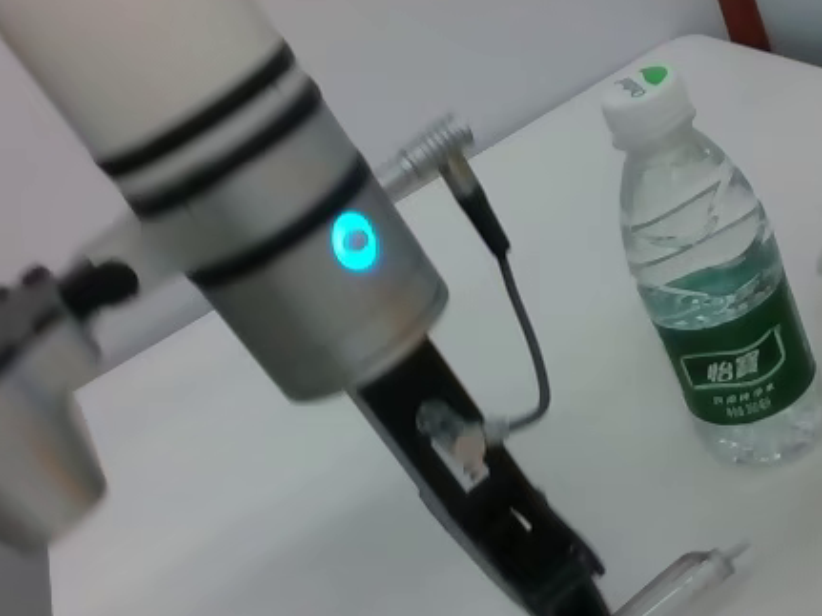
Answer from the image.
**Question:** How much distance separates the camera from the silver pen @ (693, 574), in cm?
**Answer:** 44.3 centimetres.

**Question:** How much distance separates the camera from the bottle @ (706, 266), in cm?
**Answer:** 45.7 centimetres.

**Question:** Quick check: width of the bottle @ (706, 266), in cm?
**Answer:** 5.8 centimetres.

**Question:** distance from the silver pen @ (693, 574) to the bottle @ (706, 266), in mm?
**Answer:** 121 millimetres.

